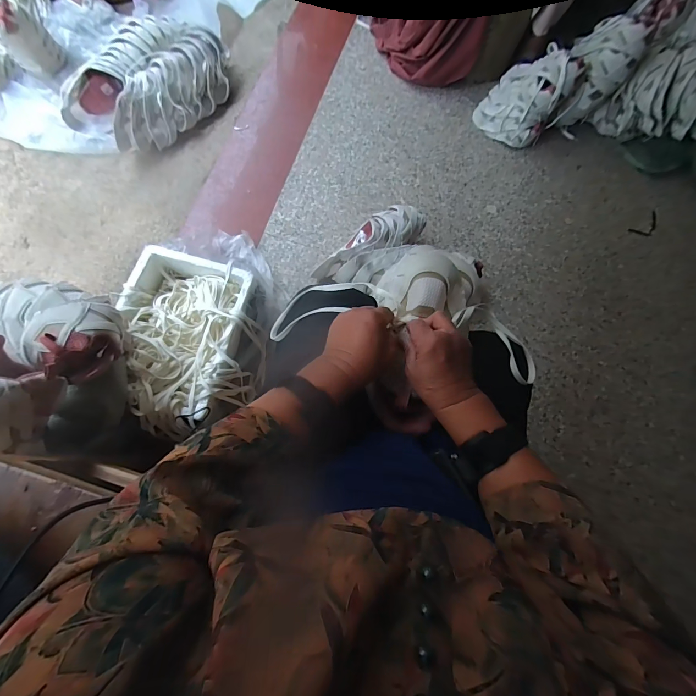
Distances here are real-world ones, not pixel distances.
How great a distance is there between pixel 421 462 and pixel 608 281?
1.072m

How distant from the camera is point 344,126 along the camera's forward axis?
3.774ft

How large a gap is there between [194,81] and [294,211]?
1.741ft

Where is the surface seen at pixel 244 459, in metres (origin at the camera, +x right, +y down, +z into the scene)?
(-0.088, 0.095, 0.294)

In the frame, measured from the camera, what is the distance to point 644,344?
1006 mm

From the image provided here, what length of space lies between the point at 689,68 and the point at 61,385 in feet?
5.998

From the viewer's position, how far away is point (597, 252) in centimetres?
110.4

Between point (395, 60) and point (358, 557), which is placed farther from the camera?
point (395, 60)

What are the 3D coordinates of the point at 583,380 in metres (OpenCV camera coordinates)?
(0.657, 0.090, 0.960)

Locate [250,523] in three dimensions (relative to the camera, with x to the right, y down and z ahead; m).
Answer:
(-0.080, 0.144, 0.282)

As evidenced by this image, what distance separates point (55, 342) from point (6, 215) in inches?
34.96

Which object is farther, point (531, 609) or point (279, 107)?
point (279, 107)

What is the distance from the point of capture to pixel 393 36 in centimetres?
121.2

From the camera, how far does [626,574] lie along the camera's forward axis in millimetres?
249

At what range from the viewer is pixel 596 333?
100.3 centimetres

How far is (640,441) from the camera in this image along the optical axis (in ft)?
3.098

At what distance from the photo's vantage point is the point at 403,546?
24.1 cm

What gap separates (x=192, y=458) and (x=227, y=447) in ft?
0.092

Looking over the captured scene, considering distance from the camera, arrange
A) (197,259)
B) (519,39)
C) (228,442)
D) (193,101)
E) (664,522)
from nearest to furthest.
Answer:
(228,442) → (197,259) → (664,522) → (193,101) → (519,39)

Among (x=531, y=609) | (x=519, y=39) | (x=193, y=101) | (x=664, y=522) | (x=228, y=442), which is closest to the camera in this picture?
(x=531, y=609)

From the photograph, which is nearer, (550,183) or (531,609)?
(531,609)

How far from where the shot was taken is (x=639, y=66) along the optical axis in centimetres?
107.9

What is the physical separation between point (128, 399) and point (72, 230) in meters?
0.693
